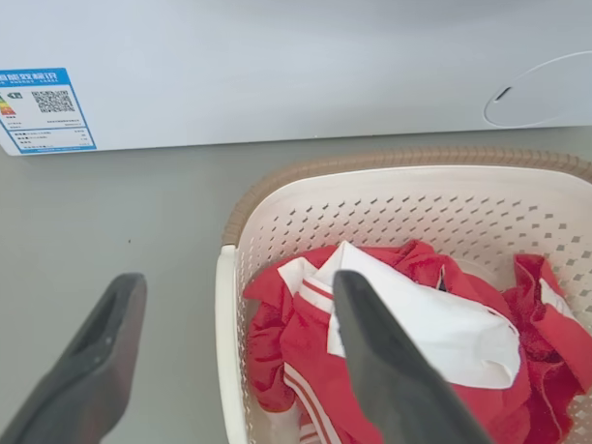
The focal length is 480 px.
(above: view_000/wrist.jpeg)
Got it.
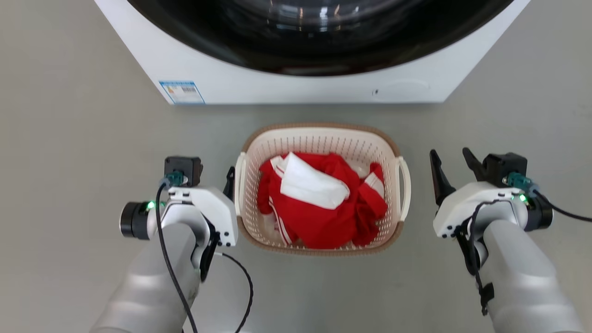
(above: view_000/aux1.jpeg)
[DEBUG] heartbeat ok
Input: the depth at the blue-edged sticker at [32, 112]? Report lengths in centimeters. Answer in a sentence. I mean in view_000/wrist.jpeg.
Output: It's about 36.2 cm away.
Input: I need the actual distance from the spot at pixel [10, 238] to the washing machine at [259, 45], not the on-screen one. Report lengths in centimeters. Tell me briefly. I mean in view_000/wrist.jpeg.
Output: Somewhere around 28.3 cm.
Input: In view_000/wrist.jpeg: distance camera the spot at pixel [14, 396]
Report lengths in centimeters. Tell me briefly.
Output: About 36.2 cm from the camera.
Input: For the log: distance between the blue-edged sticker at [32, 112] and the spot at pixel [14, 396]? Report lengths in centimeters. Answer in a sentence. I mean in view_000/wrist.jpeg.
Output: It comes to 23.3 cm.
